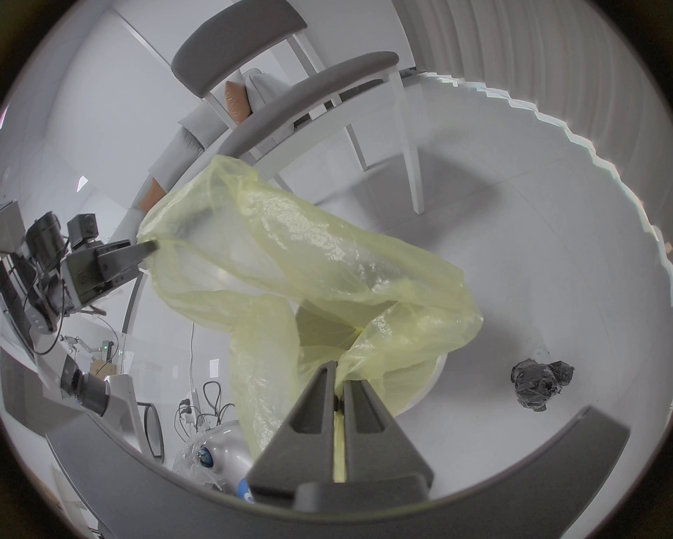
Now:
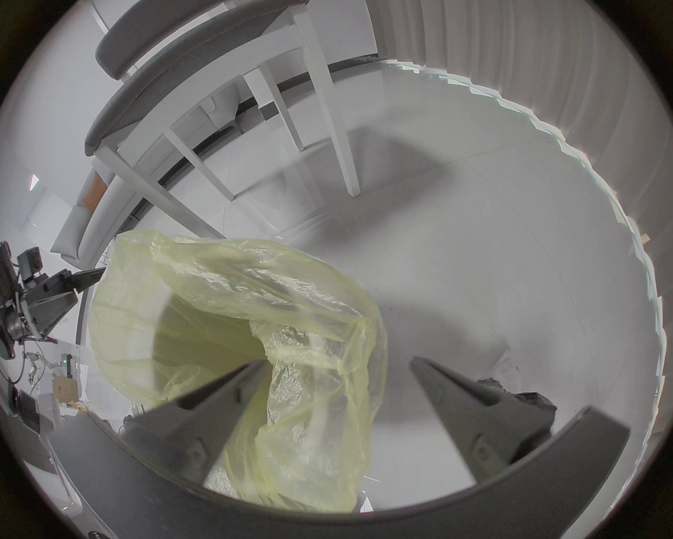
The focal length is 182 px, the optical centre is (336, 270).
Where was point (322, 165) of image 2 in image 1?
[386, 185]
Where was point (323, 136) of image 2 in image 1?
[384, 156]
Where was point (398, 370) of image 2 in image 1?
[458, 353]
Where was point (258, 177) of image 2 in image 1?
[326, 194]
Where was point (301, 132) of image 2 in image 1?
[360, 152]
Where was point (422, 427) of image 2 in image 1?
[475, 401]
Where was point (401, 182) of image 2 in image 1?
[456, 202]
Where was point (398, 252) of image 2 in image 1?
[457, 261]
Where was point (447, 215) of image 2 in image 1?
[495, 231]
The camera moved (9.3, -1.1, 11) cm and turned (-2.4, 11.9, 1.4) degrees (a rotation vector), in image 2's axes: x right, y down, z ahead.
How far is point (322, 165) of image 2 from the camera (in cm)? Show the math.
Same point in image 1: (386, 185)
Lens distortion: too large to triangulate
Depth by eye ≈ 55.5 cm
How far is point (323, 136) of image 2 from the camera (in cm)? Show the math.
Same point in image 1: (384, 156)
Lens distortion: too large to triangulate
Depth by eye ≈ 64.0 cm
